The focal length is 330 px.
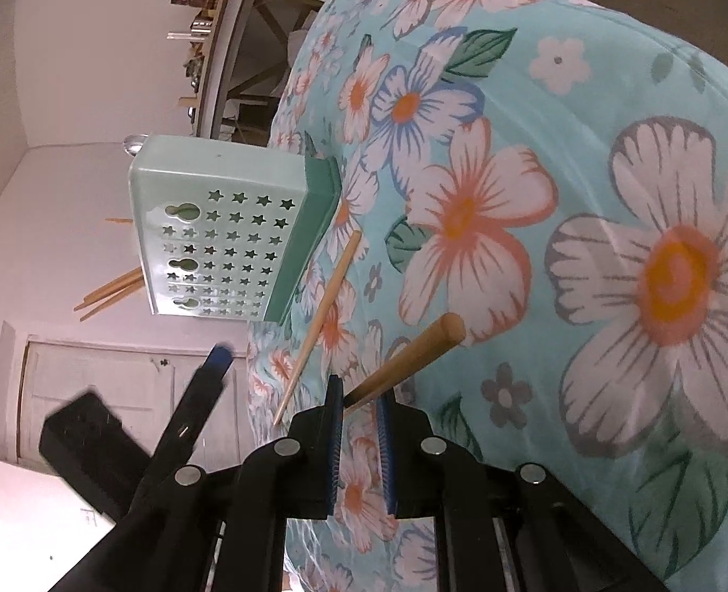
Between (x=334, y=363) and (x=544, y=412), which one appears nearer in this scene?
(x=544, y=412)

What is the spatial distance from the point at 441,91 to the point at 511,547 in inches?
5.54

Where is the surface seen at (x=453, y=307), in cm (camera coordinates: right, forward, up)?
(2.8, 10.1, -0.3)

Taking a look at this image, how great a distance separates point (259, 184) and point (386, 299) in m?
0.121

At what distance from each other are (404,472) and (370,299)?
89 millimetres

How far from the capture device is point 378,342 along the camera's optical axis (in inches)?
5.69

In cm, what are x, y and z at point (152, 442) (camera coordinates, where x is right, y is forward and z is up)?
(-124.9, 148.4, -85.9)

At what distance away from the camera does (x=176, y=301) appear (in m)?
0.279

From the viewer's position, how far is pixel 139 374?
64.05 inches

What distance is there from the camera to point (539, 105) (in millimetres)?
66

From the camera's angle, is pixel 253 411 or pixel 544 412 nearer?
pixel 544 412

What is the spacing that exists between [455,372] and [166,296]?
0.908 feet

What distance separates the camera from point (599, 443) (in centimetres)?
5.0

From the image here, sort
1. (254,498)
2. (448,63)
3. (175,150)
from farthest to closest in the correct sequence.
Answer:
(175,150) > (448,63) > (254,498)

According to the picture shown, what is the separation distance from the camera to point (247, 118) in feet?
5.830

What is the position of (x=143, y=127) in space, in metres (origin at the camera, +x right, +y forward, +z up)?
(-1.812, 1.966, 1.420)

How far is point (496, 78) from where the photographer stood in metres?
0.077

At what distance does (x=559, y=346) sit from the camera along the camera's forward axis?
6.4cm

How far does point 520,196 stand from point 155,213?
8.69 inches

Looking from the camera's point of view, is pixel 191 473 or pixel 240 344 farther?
pixel 240 344

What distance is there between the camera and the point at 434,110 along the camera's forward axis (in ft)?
0.344

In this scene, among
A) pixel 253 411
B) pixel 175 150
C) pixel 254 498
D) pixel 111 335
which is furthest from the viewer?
pixel 111 335

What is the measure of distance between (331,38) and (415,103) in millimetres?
210
